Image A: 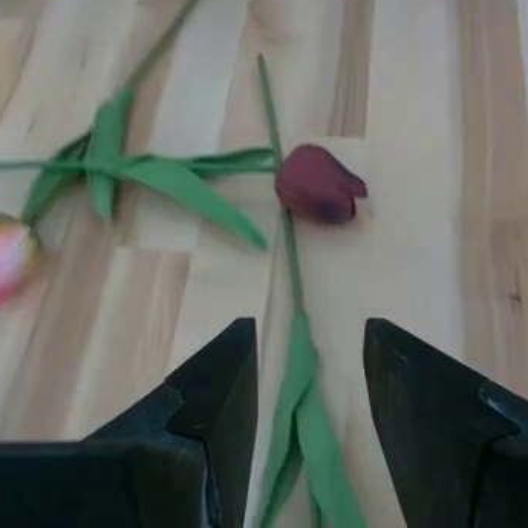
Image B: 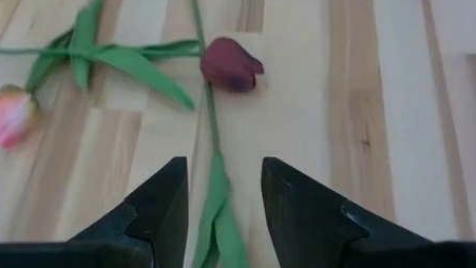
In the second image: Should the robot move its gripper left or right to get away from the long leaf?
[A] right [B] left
A
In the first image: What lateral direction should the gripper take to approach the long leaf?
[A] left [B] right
A
